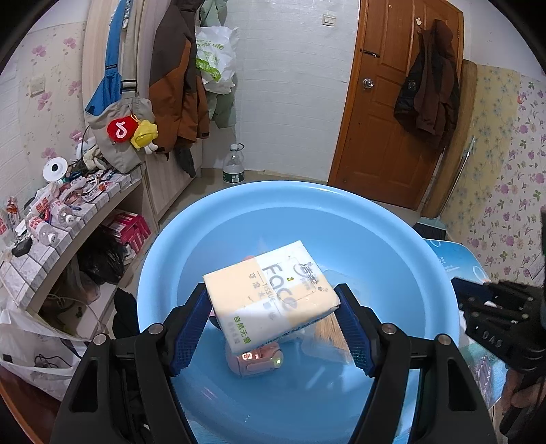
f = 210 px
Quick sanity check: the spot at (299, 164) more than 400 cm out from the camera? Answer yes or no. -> no
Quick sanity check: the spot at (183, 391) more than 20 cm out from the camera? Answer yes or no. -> no
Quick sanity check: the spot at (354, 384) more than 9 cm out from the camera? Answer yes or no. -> yes
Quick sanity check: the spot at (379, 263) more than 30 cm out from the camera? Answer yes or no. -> no
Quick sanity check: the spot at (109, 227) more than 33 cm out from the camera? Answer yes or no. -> yes
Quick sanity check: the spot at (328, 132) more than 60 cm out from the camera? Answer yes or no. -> yes
